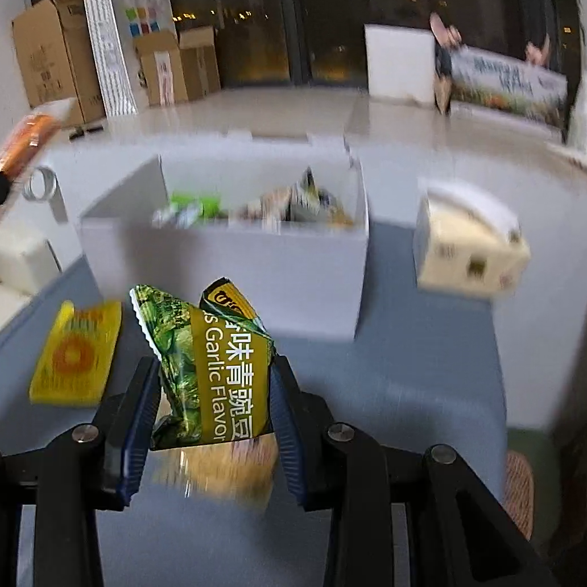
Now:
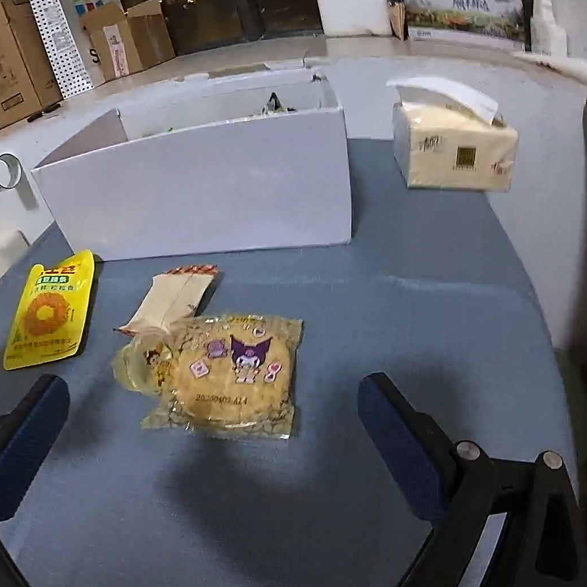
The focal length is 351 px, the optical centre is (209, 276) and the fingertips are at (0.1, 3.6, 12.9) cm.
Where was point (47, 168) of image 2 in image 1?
[89, 224]
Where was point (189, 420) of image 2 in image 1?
[190, 484]
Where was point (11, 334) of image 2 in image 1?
[39, 367]
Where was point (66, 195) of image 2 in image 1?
[104, 251]
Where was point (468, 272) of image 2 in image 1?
[449, 385]
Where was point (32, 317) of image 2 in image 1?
[60, 356]
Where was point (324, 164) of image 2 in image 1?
[342, 275]
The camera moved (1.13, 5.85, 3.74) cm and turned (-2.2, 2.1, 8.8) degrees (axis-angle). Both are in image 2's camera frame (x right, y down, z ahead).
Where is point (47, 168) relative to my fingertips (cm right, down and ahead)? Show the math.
Match in image 1: (89, 224)
Lens distortion: too large to triangulate
Depth: about 28.9 cm
Right of the camera: about -15.1 cm
Down from the camera: about -10.1 cm
From the fingertips = (right, down, depth) - fingertips = (-15.1, -10.1, 28.9) - (0.1, 3.6, 12.9) = (-15.2, -13.7, 16.0) cm
Between the fingers? no
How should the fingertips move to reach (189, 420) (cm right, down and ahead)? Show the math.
Match in image 1: (190, 484)
Lens distortion: too large to triangulate
Depth: about 18.7 cm
Right of the camera: about -1.1 cm
Down from the camera: about 8.1 cm
From the fingertips = (right, down, depth) - fingertips = (-1.1, 8.1, 18.7) - (0.1, 3.6, 12.9) = (-1.2, 4.5, 5.8) cm
Between the fingers? no
